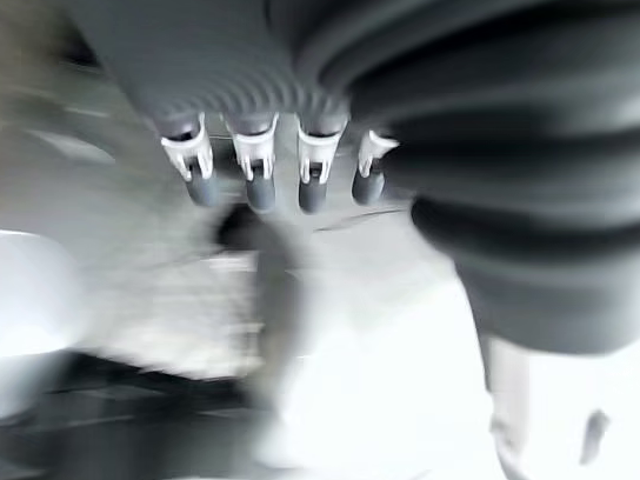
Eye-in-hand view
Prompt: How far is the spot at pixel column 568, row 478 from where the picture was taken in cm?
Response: 17.5 cm

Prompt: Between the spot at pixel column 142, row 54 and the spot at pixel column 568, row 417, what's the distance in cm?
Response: 18.4 cm

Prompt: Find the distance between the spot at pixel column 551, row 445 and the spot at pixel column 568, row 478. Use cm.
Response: 4.3 cm

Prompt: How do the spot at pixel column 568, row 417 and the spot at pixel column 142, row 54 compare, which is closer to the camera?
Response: the spot at pixel column 142, row 54

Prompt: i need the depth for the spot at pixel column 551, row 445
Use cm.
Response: 15.3 cm

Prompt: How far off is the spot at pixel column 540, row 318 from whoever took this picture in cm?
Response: 9.8 cm

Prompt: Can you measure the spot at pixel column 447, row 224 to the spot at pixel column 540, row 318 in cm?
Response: 4.4 cm

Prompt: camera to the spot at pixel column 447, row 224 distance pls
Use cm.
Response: 7.8 cm

